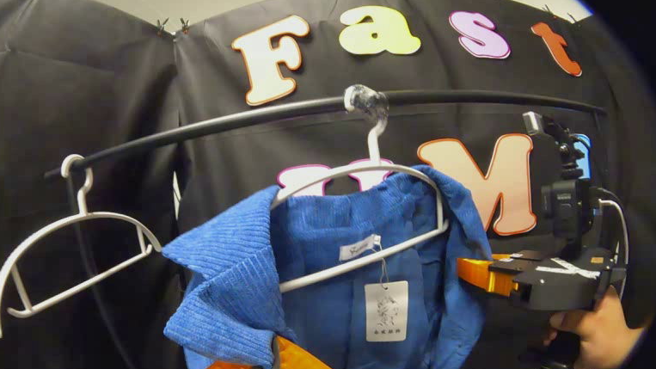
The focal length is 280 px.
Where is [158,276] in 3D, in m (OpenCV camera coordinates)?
(-0.508, 0.316, 0.676)

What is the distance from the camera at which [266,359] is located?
9.2 cm

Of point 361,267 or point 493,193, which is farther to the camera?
point 493,193

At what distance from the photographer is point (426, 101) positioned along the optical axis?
0.922 feet

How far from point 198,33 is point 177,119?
1.473 ft

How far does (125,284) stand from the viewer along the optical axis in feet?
1.793

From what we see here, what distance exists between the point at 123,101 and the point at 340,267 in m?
0.765

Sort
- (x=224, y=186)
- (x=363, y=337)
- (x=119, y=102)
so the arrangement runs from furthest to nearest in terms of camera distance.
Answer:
(x=224, y=186) > (x=119, y=102) > (x=363, y=337)

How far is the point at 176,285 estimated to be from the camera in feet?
2.440

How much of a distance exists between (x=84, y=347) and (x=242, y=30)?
1.212 m

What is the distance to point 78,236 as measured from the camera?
0.239 metres

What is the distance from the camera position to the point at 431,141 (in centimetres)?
68.4

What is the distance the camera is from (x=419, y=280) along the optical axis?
290 millimetres

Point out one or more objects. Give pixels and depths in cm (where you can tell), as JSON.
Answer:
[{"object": "blue shirt", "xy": [335, 285], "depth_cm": 24.8}, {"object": "empty hanger", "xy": [69, 261]}]

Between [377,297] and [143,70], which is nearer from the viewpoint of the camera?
[377,297]

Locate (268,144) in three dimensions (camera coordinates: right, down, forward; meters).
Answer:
(-0.177, -0.140, 0.821)

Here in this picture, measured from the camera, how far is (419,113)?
70.6cm

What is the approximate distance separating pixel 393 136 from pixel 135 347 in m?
1.018
